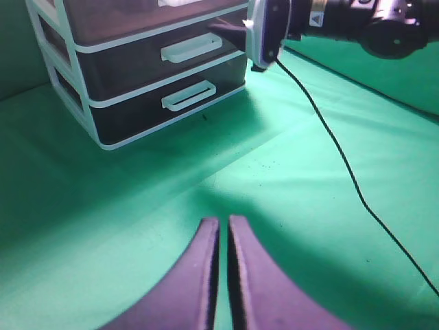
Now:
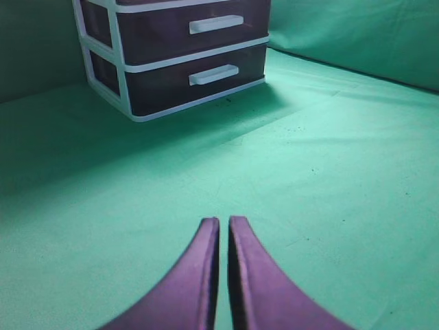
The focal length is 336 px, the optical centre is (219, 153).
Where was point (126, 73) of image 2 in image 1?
[91, 107]
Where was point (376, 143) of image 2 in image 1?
[348, 187]
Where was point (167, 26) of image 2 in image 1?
[136, 57]
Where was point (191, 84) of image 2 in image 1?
[163, 106]
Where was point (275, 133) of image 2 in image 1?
[249, 171]
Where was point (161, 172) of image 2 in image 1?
[129, 227]
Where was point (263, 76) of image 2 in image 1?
[243, 83]
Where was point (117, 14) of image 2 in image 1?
[77, 52]
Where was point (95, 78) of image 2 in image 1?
[58, 84]
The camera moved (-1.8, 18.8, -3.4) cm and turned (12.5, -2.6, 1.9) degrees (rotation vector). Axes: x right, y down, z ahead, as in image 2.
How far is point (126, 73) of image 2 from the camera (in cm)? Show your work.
In image 1: (91, 107)
Lens distortion: small
Corrected for the turn = (91, 107) rotated by (-12.5, 2.6, -1.9) degrees = (109, 185)
Parallax in y = 185 − 73 = 112 px
Pixels from centre = 185 − 153 = 32 px
Depth = (focal length × move down − pixels from centre × move ahead) / parallax = (336 × 18.8 − 32 × (-3.4)) / 112 = (6316.8 − (-108.8)) / 112 = 6425.6 / 112 = 57.4 cm
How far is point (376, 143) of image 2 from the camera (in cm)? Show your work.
In image 1: (348, 187)
Lens distortion: small
Corrected for the turn = (348, 187) rotated by (-12.5, 2.6, -1.9) degrees = (375, 260)
Parallax in y = 260 − 143 = 117 px
Pixels from centre = 260 − 153 = 107 px
Depth = (focal length × move down − pixels from centre × move ahead) / parallax = (336 × 18.8 − 107 × (-3.4)) / 117 = (6316.8 − (-363.8)) / 117 = 6680.6 / 117 = 57.1 cm
